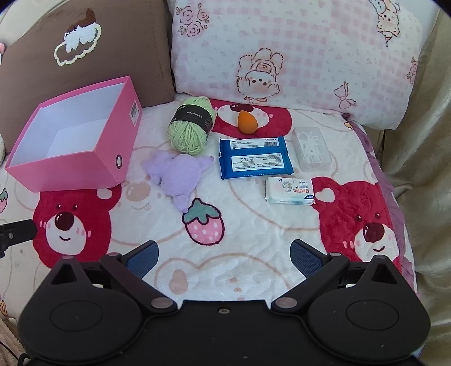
<question>If only the right half of the picture were kept, would the pink box at pixel (77, 140) be cropped out?</question>
<answer>Yes</answer>
<question>Which way should the wrist shift in the image, right or left, to go from hovering above the blue wipes pack to hovering above the purple plush toy?</question>
<answer>Left</answer>
<question>Should a gripper that must stay clear of the purple plush toy avoid moving left from the blue wipes pack, as seen by the camera?</question>
<answer>Yes</answer>
